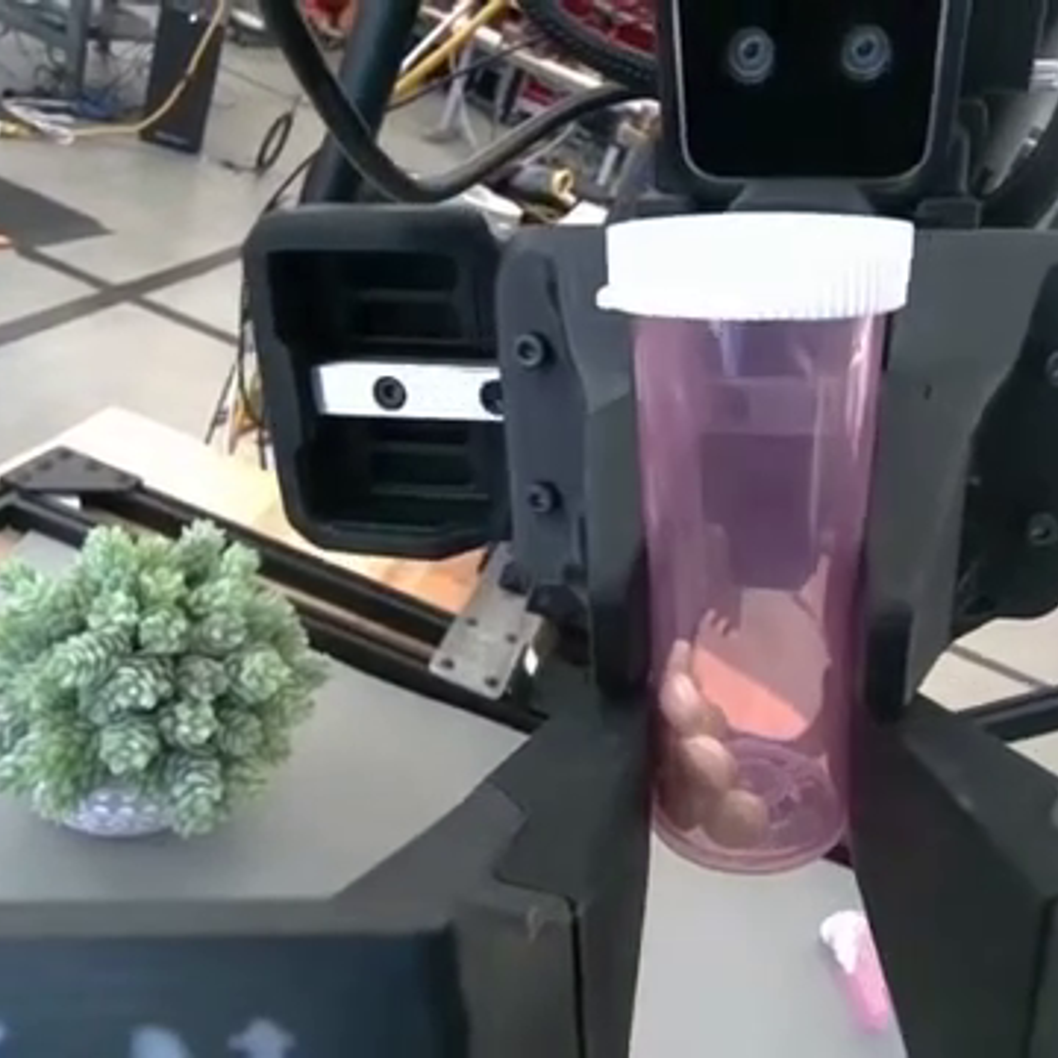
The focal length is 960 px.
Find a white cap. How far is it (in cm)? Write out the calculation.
Location: (700, 265)
Endpoints: (609, 265), (909, 265)
Size in the image = 909 - 609 = 300 px
Real size ~ 2.7 cm
Distance from the camera = focal length * real size / size in the image = 960 * 2.7 / 300 = 8.6 cm
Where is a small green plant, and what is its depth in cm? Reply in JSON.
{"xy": [145, 674], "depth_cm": 38.2}
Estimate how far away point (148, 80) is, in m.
3.867
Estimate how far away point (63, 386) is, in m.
2.240
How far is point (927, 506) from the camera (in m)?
0.099
